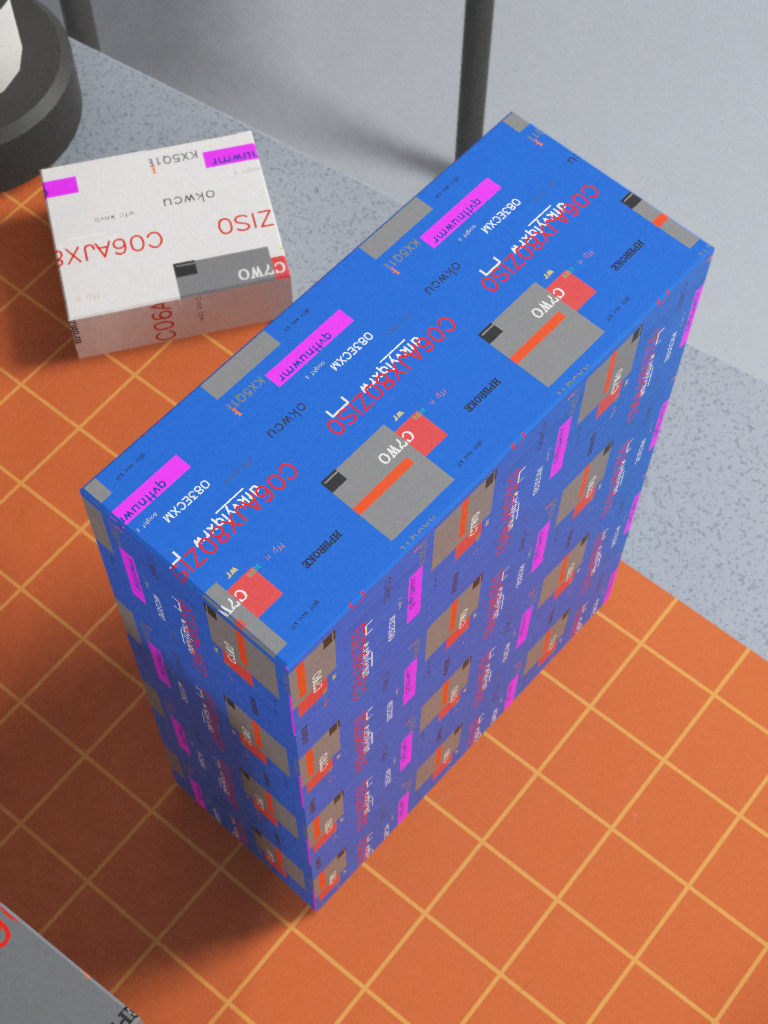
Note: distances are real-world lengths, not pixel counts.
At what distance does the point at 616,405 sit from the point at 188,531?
0.127 m

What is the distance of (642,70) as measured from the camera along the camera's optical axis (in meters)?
1.856

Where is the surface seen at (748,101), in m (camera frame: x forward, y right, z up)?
(1.835, 0.413, 0.465)

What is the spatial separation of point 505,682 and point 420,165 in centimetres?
132.2

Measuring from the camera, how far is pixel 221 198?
0.643 meters

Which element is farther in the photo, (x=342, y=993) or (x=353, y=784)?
(x=342, y=993)

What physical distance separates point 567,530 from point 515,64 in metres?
1.482

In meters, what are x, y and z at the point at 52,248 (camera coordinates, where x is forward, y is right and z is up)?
(0.665, -0.136, 0.108)

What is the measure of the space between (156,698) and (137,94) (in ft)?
1.082

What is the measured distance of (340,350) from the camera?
1.284 ft

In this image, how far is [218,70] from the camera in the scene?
1852 millimetres

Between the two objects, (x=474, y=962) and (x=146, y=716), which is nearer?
(x=474, y=962)

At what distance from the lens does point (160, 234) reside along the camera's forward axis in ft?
2.083

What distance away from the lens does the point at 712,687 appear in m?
0.576

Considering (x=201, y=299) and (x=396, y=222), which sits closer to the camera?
(x=396, y=222)

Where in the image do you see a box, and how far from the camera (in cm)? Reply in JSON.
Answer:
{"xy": [398, 498], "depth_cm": 37.2}

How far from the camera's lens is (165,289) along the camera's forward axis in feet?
2.042

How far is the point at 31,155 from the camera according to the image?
667mm
